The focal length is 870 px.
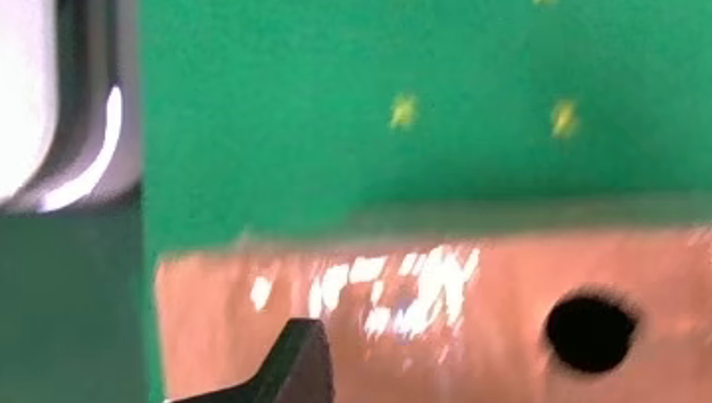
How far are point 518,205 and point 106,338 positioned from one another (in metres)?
0.216

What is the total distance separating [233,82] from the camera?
0.436 meters

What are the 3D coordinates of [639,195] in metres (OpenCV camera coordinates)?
(0.133, -0.004, 0.395)

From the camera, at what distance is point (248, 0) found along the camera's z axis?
1.416 feet

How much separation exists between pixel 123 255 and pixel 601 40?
0.830ft

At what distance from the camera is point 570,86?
39.9cm

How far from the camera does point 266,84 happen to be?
17.02 inches

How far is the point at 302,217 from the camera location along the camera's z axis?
16.99 inches

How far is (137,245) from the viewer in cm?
45.5

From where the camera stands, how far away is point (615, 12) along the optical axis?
39.3 centimetres

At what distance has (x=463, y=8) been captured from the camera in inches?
16.09

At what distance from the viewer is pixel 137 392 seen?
460 mm

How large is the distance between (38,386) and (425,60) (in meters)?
0.254

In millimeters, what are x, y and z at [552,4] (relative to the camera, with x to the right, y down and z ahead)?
(91, -90, 399)

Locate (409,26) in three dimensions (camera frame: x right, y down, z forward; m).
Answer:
(0.027, -0.080, 0.415)

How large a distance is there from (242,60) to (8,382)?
0.663 ft
